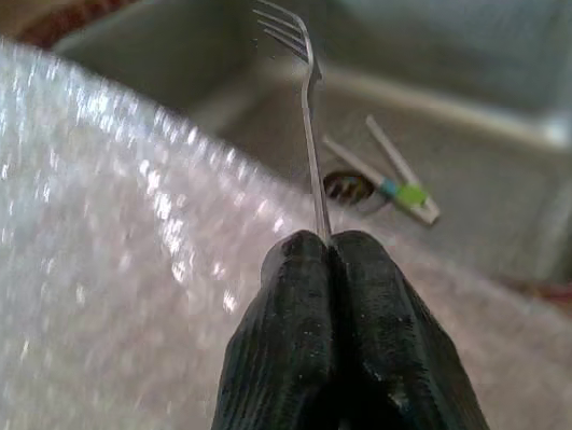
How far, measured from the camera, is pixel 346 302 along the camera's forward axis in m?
0.070

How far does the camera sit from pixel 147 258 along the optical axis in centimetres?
13.7

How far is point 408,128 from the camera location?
446mm

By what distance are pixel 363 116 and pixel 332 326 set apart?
424 mm

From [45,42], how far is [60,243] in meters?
0.239

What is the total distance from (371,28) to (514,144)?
0.183m

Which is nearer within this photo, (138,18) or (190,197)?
(190,197)

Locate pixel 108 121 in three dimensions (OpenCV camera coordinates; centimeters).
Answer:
(-7.5, -4.0, 18.4)

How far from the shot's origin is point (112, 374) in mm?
114

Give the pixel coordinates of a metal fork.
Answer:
[304, 111]

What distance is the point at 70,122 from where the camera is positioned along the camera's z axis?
0.187m

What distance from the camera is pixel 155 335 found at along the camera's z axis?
0.120 metres

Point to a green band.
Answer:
[416, 195]

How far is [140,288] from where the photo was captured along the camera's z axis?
0.427ft

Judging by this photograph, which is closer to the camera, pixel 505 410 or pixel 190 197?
pixel 505 410

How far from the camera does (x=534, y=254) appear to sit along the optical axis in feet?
1.095

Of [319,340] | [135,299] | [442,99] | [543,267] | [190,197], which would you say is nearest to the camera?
[319,340]

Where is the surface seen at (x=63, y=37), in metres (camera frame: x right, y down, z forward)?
(-0.166, -0.133, 0.326)

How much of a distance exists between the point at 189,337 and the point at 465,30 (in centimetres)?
38.4
